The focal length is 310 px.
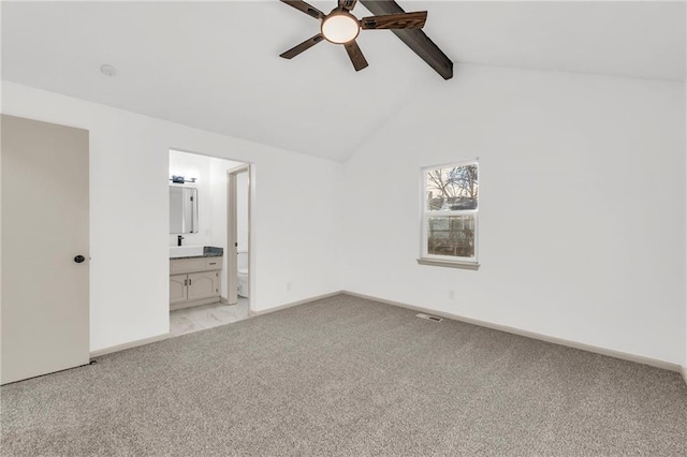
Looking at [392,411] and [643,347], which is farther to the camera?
[643,347]

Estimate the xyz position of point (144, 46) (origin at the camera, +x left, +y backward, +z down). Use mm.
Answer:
(1590, -2455, -1453)

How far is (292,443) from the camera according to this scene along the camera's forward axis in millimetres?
1728

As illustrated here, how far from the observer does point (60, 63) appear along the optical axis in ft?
7.89

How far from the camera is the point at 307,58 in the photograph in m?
3.06

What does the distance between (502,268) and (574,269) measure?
0.68 metres

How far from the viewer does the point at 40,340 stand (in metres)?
2.48

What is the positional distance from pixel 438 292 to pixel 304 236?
2.11m

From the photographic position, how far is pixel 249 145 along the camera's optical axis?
13.2 ft

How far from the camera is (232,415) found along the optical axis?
1.97 m

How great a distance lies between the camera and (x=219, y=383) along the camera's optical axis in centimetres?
237

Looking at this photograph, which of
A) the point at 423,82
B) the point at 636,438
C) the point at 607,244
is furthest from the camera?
the point at 423,82

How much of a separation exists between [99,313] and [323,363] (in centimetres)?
214

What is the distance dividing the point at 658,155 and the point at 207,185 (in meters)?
5.76

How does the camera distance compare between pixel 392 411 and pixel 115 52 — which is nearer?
pixel 392 411

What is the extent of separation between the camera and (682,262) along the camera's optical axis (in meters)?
2.58

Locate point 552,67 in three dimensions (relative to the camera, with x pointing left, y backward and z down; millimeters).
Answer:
(-2086, -3072, -1614)

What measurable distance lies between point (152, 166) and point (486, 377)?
3684mm

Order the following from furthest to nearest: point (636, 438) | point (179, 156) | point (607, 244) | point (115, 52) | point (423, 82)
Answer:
point (179, 156) → point (423, 82) → point (607, 244) → point (115, 52) → point (636, 438)

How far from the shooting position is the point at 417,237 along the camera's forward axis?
14.4ft

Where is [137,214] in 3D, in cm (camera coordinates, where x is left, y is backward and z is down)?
(206, -308, -15)

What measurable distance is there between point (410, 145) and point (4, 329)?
15.0ft
